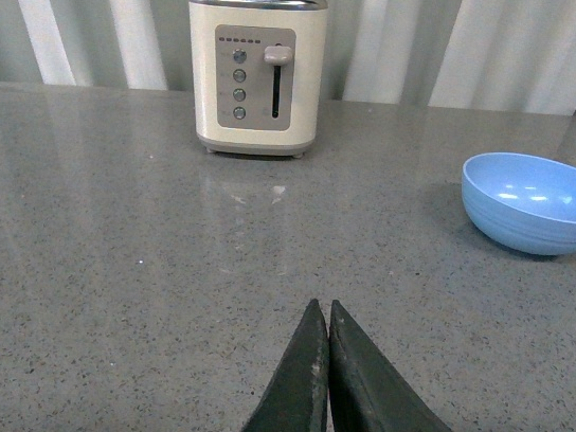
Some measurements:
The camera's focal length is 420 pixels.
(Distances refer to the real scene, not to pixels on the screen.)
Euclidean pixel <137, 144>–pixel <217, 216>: 220 mm.
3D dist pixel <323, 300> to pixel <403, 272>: 80 mm.
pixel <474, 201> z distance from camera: 377 mm.
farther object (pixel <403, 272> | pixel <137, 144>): Pixel <137, 144>.
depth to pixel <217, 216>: 416 mm.
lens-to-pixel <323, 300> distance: 318 mm.
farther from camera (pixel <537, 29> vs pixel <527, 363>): Pixel <537, 29>.
